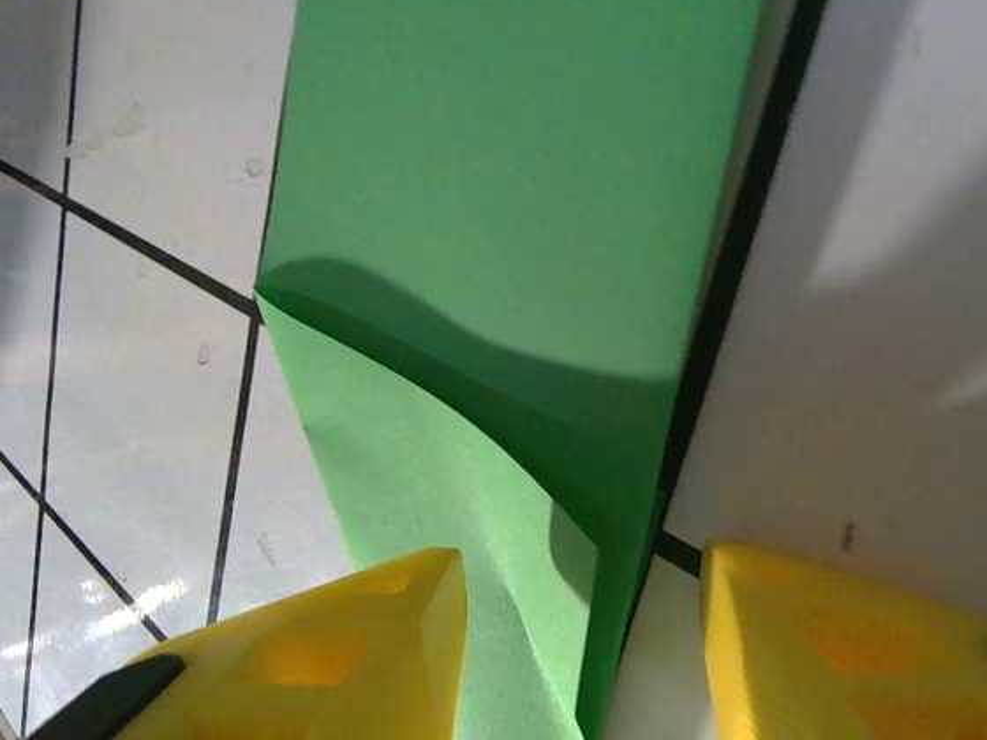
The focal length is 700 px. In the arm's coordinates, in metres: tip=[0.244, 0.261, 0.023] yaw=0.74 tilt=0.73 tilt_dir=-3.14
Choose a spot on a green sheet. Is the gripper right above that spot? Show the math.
Green sheet: pixel (519, 66)
Where the gripper would land: (621, 557)
Gap right in the image: about -0.014 m
Gap up in the image: about 0.075 m
Image right, in the arm's axes = (cos(yaw), sin(yaw)) = (cos(0.74), sin(0.74)) = (0.738, 0.674)
Image up, in the arm's axes = (-sin(yaw), cos(yaw)) = (-0.674, 0.738)
Move = gap right * image right + gap up * image up = -0.014 * (0.738, 0.674) + 0.075 * (-0.674, 0.738) = (-0.061, 0.046) m
Goal = tip + move = (0.244, 0.261) + (-0.061, 0.046) = (0.183, 0.307) m
Distance to move = sqrt((-0.061)^2 + 0.046^2) = 0.076 m
Lined up (within 0.02 m)? 0.076 >= 0.02, so no
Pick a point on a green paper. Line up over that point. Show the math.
Green paper: pixel (362, 413)
Where the gripper would land: (621, 557)
Gap right in the image: about -0.055 m
Gap up in the image: about 0.019 m
Image right, in the arm's axes = (cos(yaw), sin(yaw)) = (cos(0.74), sin(0.74)) = (0.738, 0.674)
Image up, in the arm's axes = (-sin(yaw), cos(yaw)) = (-0.674, 0.738)
Move = gap right * image right + gap up * image up = -0.055 * (0.738, 0.674) + 0.019 * (-0.674, 0.738) = (-0.053, -0.023) m
Goal = tip + move = (0.244, 0.261) + (-0.053, -0.023) = (0.191, 0.238) m
Distance to move = sqrt((-0.053)^2 + (-0.023)^2) = 0.058 m
Lined up already (within 0.02 m)? 0.058 >= 0.02, so no
